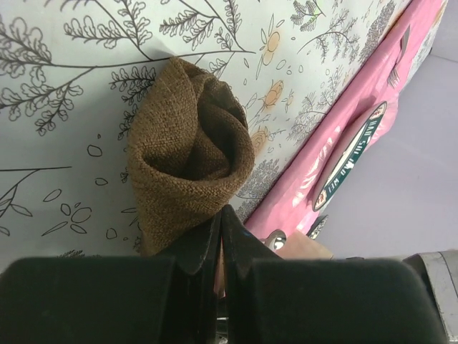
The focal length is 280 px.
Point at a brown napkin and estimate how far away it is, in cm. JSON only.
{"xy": [191, 155], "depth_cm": 11.0}
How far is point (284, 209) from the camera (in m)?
0.376
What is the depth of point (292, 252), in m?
0.476
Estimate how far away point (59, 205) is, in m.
0.101
